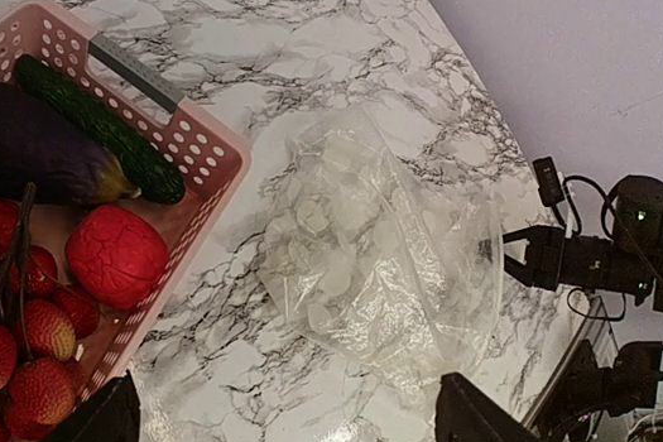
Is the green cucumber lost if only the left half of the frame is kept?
no
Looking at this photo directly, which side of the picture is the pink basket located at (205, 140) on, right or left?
left
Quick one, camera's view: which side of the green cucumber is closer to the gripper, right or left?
right
